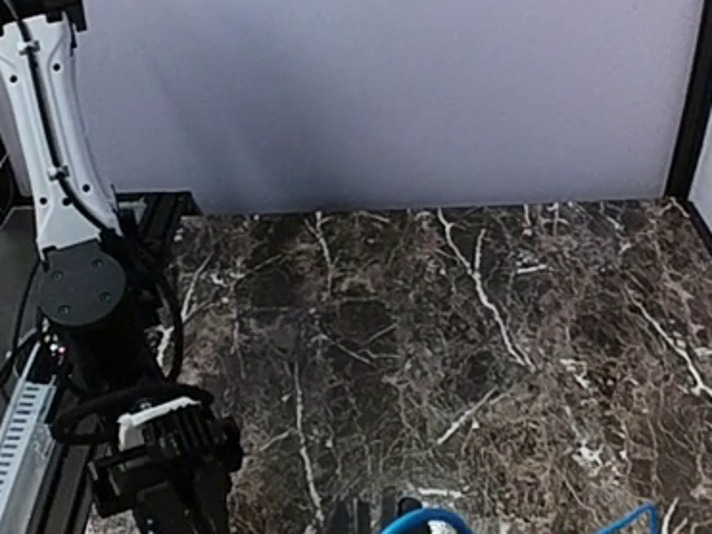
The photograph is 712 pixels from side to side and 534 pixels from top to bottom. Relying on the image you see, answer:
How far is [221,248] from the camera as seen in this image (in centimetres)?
82.9

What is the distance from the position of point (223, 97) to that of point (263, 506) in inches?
20.12

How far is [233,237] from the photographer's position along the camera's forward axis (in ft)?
2.77

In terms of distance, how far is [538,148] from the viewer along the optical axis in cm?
87.4

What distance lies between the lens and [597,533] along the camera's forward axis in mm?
513

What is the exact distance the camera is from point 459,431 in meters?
0.61

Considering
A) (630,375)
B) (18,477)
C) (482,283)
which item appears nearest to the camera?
(18,477)

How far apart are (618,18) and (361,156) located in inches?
15.28

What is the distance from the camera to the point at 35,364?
682mm

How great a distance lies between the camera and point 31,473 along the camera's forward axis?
574 mm

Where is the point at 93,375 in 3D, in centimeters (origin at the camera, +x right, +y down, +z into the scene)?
(-16.7, 7.2, 39.7)

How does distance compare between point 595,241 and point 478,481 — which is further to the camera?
point 595,241

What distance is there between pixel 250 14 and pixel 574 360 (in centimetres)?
54.3

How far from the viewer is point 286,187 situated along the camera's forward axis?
0.91 m

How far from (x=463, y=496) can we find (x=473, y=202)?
1.587 feet

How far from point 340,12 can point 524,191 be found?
371mm

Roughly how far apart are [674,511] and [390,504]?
0.837 feet

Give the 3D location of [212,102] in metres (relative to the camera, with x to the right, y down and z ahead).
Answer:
(-0.188, -0.211, 0.824)

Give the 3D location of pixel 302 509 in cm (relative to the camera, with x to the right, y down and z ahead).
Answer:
(-4.7, 21.4, 55.4)

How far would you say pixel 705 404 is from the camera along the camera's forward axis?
600 mm

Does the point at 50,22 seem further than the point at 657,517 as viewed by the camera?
No

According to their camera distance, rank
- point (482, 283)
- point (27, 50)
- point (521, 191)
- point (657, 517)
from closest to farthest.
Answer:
point (27, 50)
point (657, 517)
point (482, 283)
point (521, 191)
